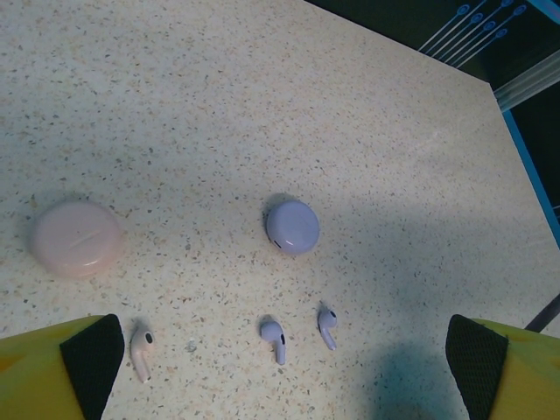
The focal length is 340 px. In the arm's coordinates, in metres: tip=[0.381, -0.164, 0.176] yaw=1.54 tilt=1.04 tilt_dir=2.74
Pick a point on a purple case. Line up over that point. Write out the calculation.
Purple case: pixel (292, 227)
Where the gripper would land: (154, 357)
Gap right in the picture ~ 0.093 m
Gap up in the picture ~ 0.105 m
Picture right, in the arm's axes = (cos(yaw), sin(yaw)) = (cos(1.54), sin(1.54)) = (0.031, 1.000)
Picture up, in the arm's axes = (-sin(yaw), cos(yaw)) = (-1.000, 0.031)
Move = gap right * picture right + gap up * picture up = 0.093 * (0.031, 1.000) + 0.105 * (-1.000, 0.031) = (-0.102, 0.096) m
Target = tip + move = (0.381, -0.164) + (-0.102, 0.096) = (0.279, -0.068) m
Distance to move = sqrt((-0.102)**2 + 0.096**2) = 0.140 m
Already lined up (within 0.02 m)? 0.140 >= 0.02, so no
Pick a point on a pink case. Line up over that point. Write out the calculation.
Pink case: pixel (76, 239)
Where the gripper would land: (154, 357)
Gap right in the picture ~ -0.061 m
Gap up in the picture ~ 0.063 m
Picture right, in the arm's axes = (cos(yaw), sin(yaw)) = (cos(1.54), sin(1.54)) = (0.031, 1.000)
Picture up, in the arm's axes = (-sin(yaw), cos(yaw)) = (-1.000, 0.031)
Move = gap right * picture right + gap up * picture up = -0.061 * (0.031, 1.000) + 0.063 * (-1.000, 0.031) = (-0.065, -0.059) m
Target = tip + move = (0.381, -0.164) + (-0.065, -0.059) = (0.316, -0.223) m
Distance to move = sqrt((-0.065)**2 + (-0.059)**2) = 0.088 m
Already lined up (within 0.02 m)? 0.088 >= 0.02, so no
